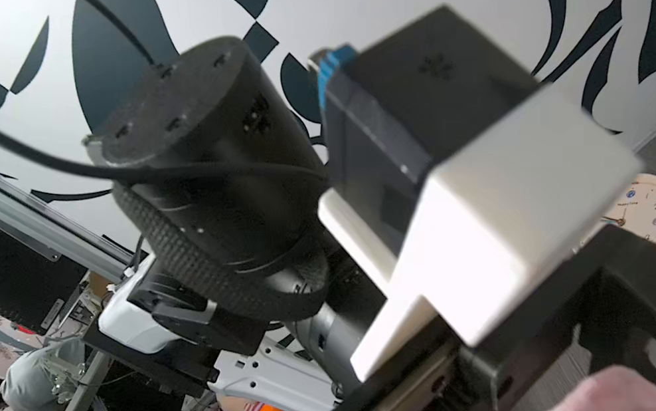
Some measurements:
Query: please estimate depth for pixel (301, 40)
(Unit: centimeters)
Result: Its depth is about 58.7 cm.
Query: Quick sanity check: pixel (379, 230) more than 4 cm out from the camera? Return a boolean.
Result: true
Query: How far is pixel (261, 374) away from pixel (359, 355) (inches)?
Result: Straight line: 12.4 in.
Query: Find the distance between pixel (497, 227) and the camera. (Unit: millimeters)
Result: Maybe 59 mm.
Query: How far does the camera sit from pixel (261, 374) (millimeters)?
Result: It's 413 mm away.
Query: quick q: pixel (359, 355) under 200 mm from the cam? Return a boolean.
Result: true
